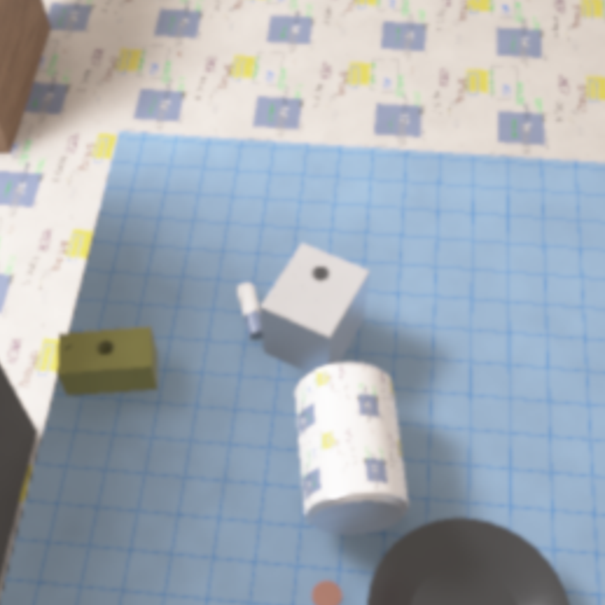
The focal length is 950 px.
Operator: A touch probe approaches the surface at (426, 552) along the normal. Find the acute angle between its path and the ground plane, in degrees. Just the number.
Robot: 59
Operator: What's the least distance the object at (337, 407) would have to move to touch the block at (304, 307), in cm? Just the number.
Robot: 2.4
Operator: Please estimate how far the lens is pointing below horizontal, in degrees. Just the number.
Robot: 56
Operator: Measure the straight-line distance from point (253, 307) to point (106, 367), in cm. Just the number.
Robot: 13.6
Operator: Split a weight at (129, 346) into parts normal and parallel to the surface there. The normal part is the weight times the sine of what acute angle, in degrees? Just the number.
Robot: 90
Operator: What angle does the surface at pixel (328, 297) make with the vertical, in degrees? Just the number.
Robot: 90
